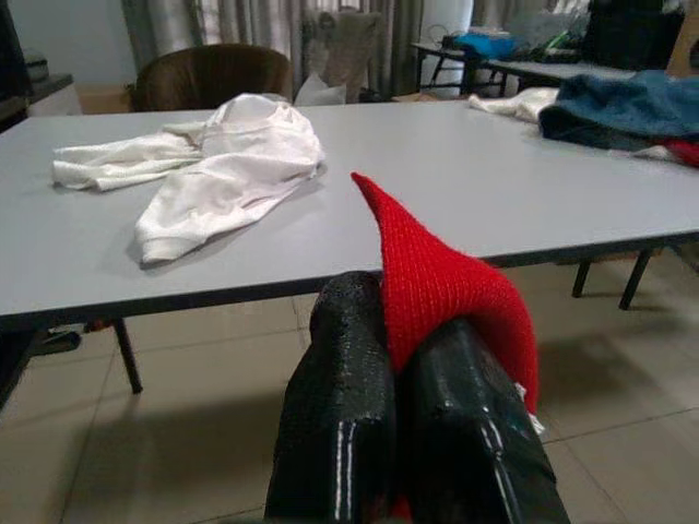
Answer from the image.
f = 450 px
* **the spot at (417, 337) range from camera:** 6 centimetres.
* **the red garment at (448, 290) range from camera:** 7 centimetres.
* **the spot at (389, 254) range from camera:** 7 centimetres.
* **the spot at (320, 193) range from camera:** 51 centimetres.
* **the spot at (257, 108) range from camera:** 56 centimetres.
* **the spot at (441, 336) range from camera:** 6 centimetres.
